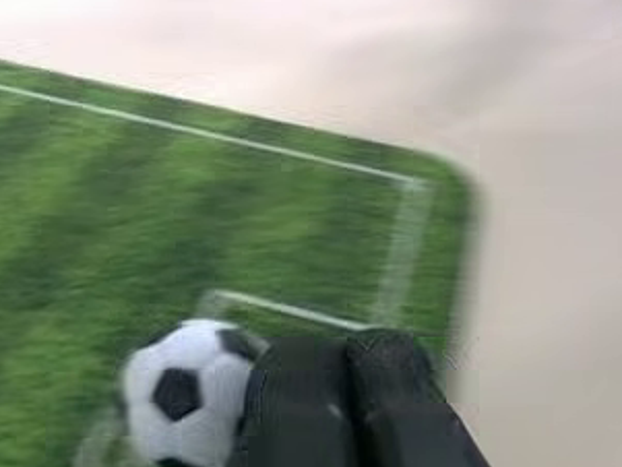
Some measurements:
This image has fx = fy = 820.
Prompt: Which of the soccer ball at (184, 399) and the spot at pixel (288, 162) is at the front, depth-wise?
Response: the soccer ball at (184, 399)

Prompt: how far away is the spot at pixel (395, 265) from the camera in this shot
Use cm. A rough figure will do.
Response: 15cm

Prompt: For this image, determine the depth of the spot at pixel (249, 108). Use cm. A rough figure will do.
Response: 20cm

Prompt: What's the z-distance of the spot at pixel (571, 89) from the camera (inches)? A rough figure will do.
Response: 9in

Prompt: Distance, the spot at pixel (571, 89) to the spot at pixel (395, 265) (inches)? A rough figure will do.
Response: 4in

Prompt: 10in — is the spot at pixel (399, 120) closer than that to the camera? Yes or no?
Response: yes

